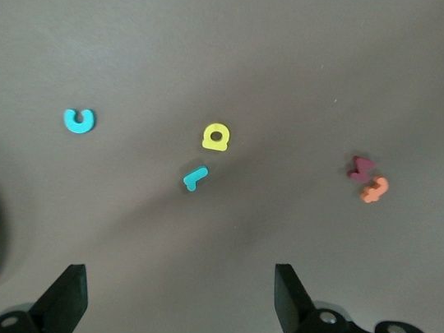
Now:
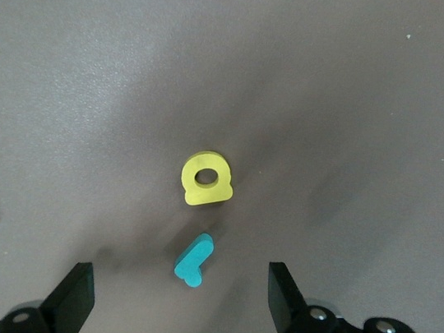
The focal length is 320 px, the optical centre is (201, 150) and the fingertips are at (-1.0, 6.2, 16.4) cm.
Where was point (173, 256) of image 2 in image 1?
[184, 172]
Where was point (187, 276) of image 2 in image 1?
[189, 184]
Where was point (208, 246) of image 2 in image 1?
[205, 171]
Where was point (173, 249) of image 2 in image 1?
[185, 169]
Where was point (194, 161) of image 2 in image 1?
[213, 126]
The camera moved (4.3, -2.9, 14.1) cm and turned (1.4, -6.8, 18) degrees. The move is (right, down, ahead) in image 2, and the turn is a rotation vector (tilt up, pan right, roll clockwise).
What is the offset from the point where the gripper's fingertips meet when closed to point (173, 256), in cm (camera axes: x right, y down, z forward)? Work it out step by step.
Match in image 1: (184, 172)
Lens distortion: small
With the camera's turn undone = (184, 172) rotated by (-1.4, 6.8, -18) degrees = (230, 178)
Shift in y = 178 - 256 = -78 px
Pixels from centre = 178 - 150 = 28 px
Depth = (focal length * move down - pixels from centre * move ahead) / shift = (320 * (-2.9) - 28 * 14.1) / (-78) = (-928 - 394.8) / (-78) = -1322.8 / (-78) = 17.0 cm
Right of the camera = (x - centre x) * depth / focal length = (173 - 201) * 17.0 / 320 = -1.5 cm
Down from the camera = (y - centre y) * depth / focal length = (256 - 150) * 17.0 / 320 = 5.6 cm
From the fingertips = (right, down, depth) - fingertips = (-1.5, 5.6, 17.0) - (-1.0, 6.2, 16.4) = (-0.5, -0.6, 0.6) cm
Would the fingertips close on that exact spot? maybe
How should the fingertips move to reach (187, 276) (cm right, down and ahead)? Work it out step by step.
Match in image 1: (189, 184)
Lens distortion: small
With the camera's turn undone = (189, 184) rotated by (-1.4, 6.8, -18) degrees = (239, 188)
Shift in y = 188 - 276 = -88 px
Pixels from centre = 188 - 150 = 38 px
Depth = (focal length * move down - pixels from centre * move ahead) / shift = (320 * (-2.9) - 38 * 14.1) / (-88) = (-928 - 535.8) / (-88) = -1463.8 / (-88) = 16.6 cm
Right of the camera = (x - centre x) * depth / focal length = (187 - 201) * 16.6 / 320 = -0.7 cm
Down from the camera = (y - centre y) * depth / focal length = (276 - 150) * 16.6 / 320 = 6.5 cm
From the fingertips = (right, down, depth) - fingertips = (-0.7, 6.5, 16.6) - (-1.0, 6.2, 16.4) = (0.3, 0.3, 0.2) cm
Would the fingertips close on that exact spot? yes
